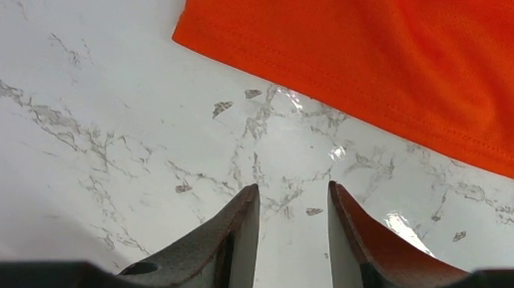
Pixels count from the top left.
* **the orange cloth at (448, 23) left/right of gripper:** right
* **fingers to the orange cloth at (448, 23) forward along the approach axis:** 8.6 centimeters
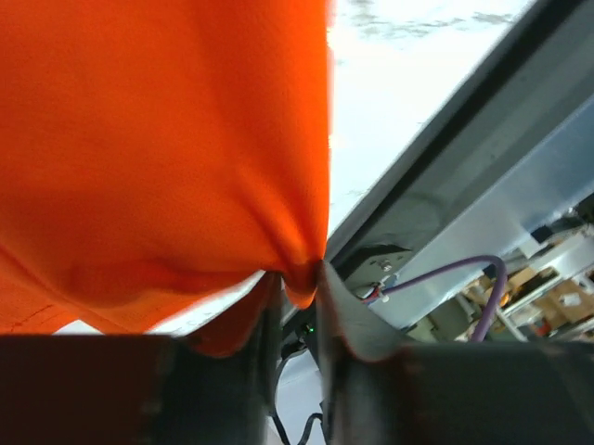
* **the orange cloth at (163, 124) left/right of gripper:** left
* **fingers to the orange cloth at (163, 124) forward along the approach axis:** 0.8 centimeters
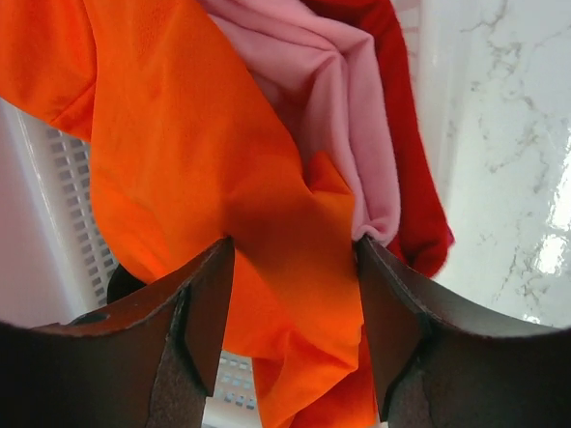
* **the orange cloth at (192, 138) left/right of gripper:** left
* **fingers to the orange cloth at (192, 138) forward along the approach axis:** 2.6 centimeters
